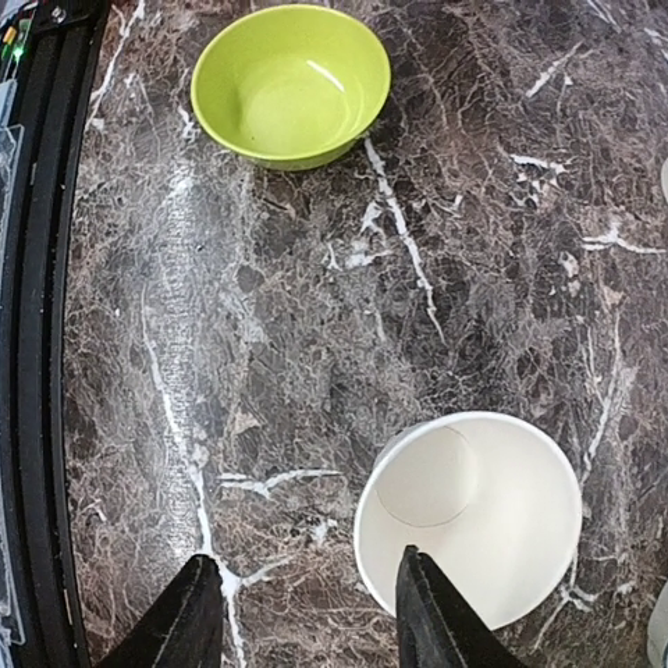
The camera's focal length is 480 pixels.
<question>Cutting the print down the middle and keeping only the right piece, would you still have most of the cup?</question>
<answer>yes</answer>
<question>Suppose the photo fades out column by column, beginning on the left. Is the cup gone before the middle of the picture?</question>
<answer>no</answer>
